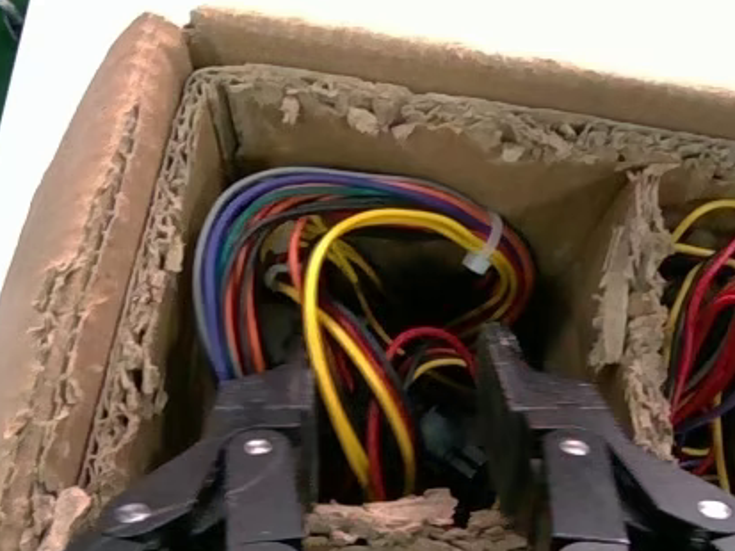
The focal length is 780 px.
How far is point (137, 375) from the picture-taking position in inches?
5.49

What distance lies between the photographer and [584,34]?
0.540 ft

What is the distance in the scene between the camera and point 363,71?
15.7 centimetres

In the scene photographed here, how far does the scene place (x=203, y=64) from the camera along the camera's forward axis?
0.520 ft

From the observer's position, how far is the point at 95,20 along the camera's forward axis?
0.466 meters

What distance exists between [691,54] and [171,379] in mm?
123

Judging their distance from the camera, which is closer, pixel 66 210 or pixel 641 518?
pixel 641 518

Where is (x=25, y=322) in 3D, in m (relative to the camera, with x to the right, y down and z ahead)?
(-0.056, 0.008, 0.126)

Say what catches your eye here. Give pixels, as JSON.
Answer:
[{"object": "power supply", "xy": [356, 304]}]

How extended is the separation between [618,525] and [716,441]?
0.082m

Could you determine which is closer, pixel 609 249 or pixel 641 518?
pixel 641 518

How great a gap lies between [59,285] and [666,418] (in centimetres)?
11.1

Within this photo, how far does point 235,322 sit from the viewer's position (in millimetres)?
142

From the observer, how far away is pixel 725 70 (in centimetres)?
15.9

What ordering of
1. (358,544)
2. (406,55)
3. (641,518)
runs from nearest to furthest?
(641,518) < (358,544) < (406,55)

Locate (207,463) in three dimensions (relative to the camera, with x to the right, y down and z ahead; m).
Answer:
(-0.021, 0.025, 0.100)

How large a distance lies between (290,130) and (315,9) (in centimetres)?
2.5

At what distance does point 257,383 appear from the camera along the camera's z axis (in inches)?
4.74
